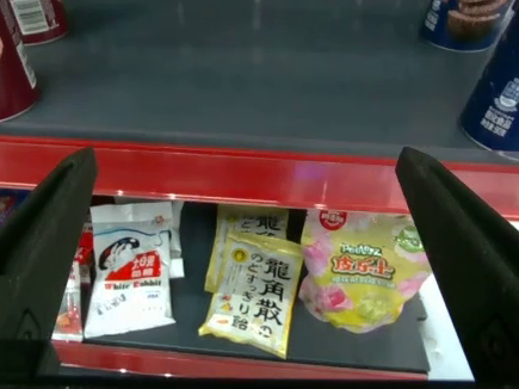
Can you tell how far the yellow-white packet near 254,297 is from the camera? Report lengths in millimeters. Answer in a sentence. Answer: From the lens, the yellow-white packet near 254,297 is about 634mm away.
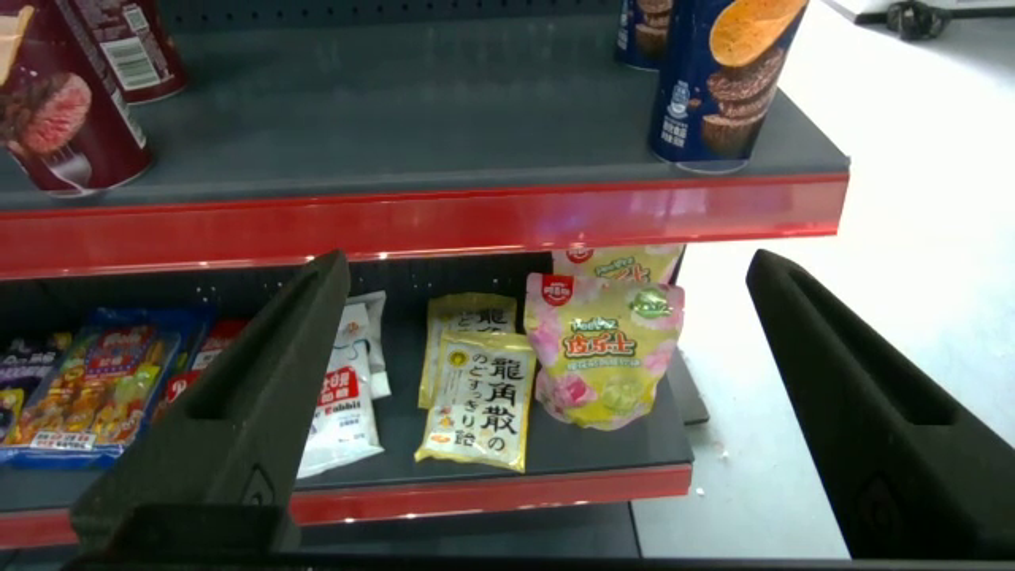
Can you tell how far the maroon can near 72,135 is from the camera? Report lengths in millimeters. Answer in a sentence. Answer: From the lens, the maroon can near 72,135 is about 287mm away.
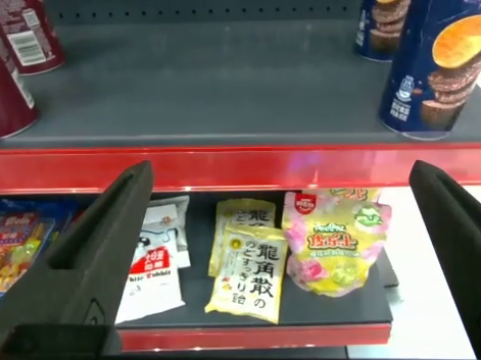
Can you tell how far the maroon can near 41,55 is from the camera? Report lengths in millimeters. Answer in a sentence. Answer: From the lens, the maroon can near 41,55 is about 377mm away.
